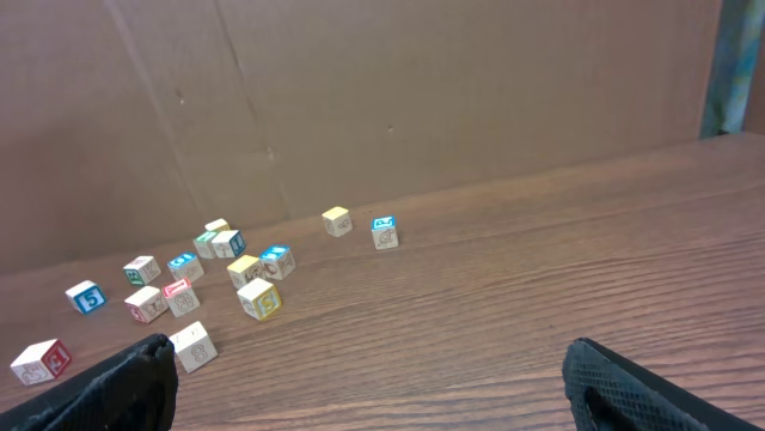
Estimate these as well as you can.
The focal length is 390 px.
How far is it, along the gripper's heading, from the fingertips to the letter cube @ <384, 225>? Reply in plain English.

Depth-wise, along the approach, the letter cube @ <384, 225> lies in front of the fingers by 36.3 cm.

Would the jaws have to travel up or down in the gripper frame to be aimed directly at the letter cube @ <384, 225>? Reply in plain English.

For pointing at the letter cube @ <384, 225>, the required vertical shift in the end effector's frame is down.

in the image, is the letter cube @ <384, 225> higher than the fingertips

Yes.

